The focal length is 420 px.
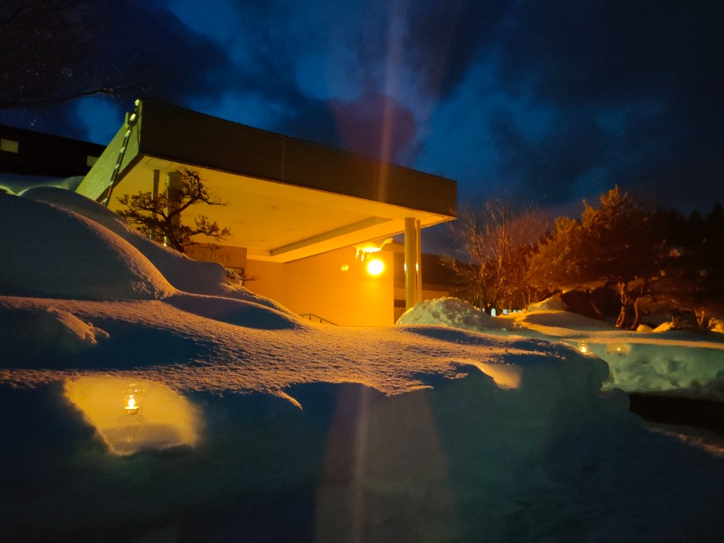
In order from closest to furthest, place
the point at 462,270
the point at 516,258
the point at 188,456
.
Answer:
the point at 188,456 < the point at 516,258 < the point at 462,270

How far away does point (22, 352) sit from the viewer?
260 cm

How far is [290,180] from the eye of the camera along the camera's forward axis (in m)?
9.90

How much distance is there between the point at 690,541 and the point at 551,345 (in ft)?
9.41

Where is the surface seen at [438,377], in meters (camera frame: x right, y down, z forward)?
(0.66, 0.92, 3.59)

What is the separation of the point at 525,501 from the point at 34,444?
3091 millimetres

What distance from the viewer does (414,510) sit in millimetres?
2791

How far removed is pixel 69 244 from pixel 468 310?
360 inches

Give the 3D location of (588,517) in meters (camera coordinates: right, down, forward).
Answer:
(1.58, 1.71, 2.90)

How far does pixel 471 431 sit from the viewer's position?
138 inches

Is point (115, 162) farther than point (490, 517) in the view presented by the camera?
Yes

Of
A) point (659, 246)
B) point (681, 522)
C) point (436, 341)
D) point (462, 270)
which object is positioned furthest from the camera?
point (462, 270)

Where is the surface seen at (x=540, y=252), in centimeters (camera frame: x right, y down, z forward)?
(750, -78, 1748)

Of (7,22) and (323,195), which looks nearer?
(7,22)

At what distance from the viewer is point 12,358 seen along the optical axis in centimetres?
252

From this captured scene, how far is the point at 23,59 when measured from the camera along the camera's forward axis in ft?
23.2

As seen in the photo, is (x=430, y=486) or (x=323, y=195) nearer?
(x=430, y=486)

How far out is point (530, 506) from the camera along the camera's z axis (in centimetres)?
303

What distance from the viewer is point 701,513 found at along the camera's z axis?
2.90m

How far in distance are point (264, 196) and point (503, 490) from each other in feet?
32.2

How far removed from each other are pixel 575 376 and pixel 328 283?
1639 centimetres

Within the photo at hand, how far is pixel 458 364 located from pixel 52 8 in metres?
8.50

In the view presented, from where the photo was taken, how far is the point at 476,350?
491 cm
